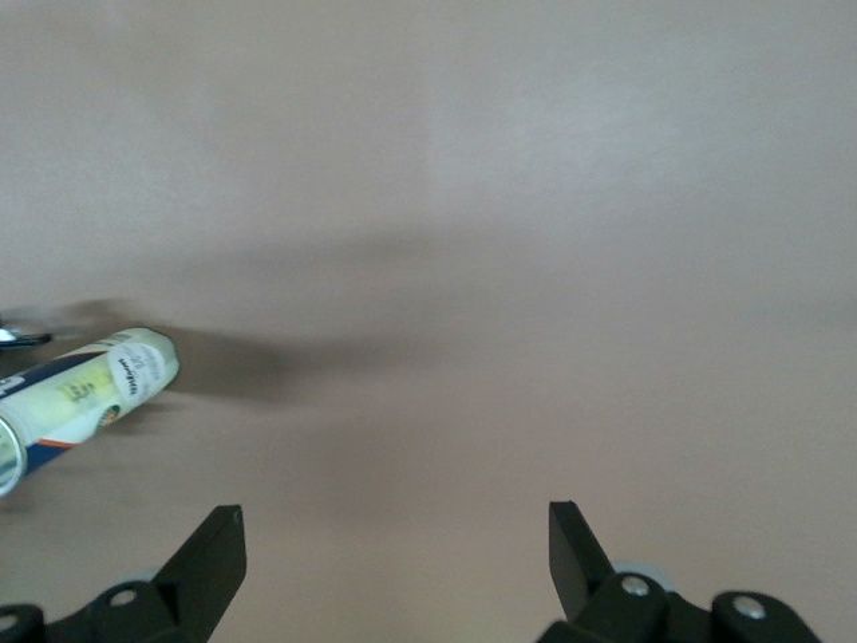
The distance from the fingertips to the can is 360 millimetres.
